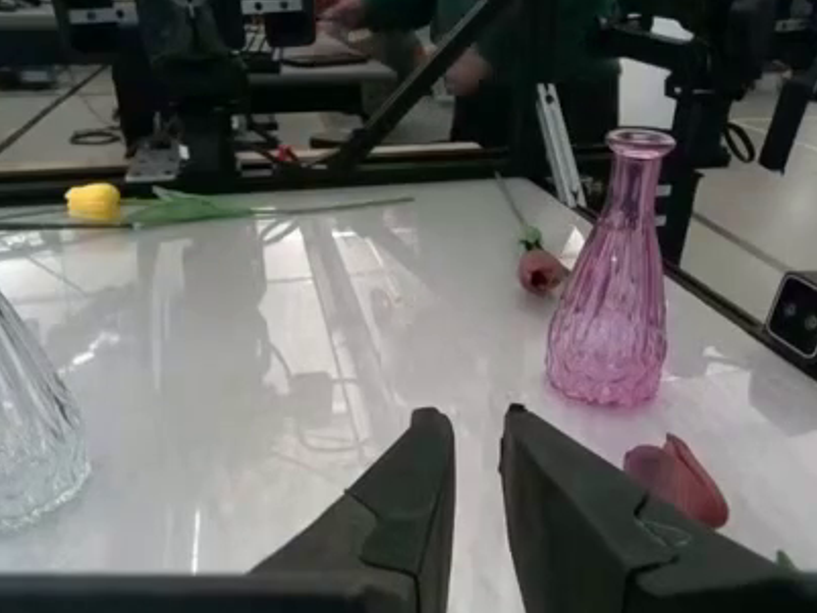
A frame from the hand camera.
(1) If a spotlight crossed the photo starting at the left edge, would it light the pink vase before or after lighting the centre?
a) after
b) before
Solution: a
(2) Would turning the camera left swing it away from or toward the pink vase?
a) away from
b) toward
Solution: a
